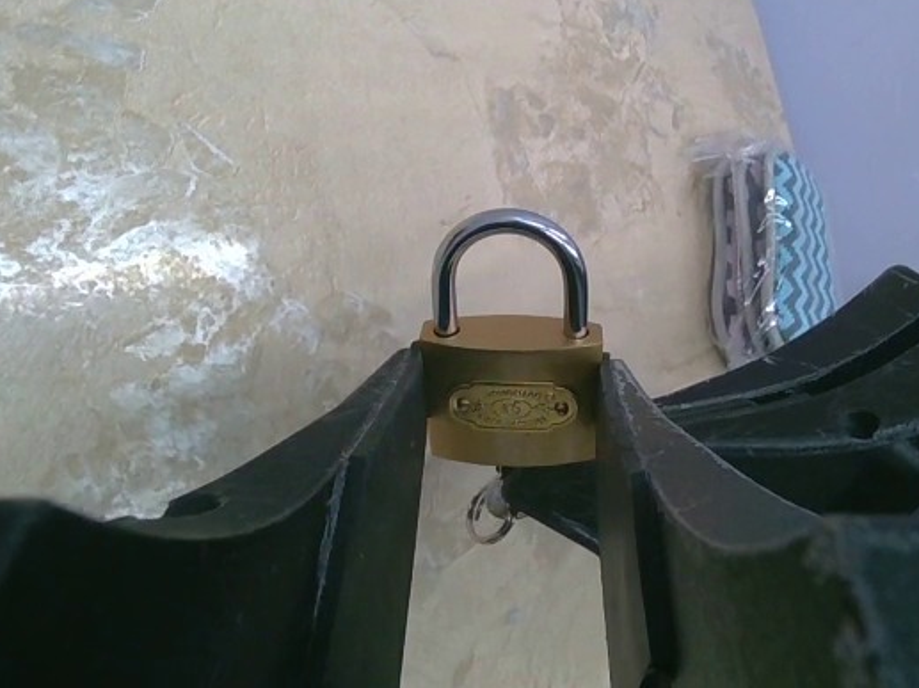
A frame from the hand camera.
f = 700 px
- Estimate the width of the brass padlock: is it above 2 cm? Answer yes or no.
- yes
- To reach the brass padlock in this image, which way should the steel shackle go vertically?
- down
